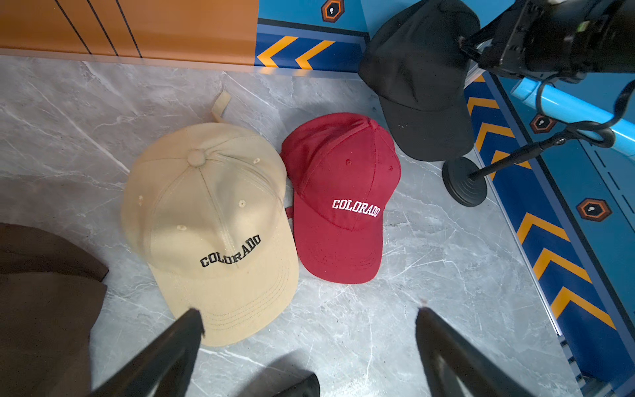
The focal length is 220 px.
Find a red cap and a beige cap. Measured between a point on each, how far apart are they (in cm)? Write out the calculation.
Red cap: pixel (338, 154), depth ≈ 31.2 cm
Beige cap: pixel (206, 224), depth ≈ 21.9 cm
Offset across the image ≈ 16.2 cm
Depth offset = 31.2 - 21.9 = 9.3 cm
Straight-line distance = √(offset across the image² + depth offset²) = √(16.2² + 9.3²) = 18.7 cm
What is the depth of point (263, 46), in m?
0.44
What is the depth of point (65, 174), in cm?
29.8
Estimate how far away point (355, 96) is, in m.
0.51
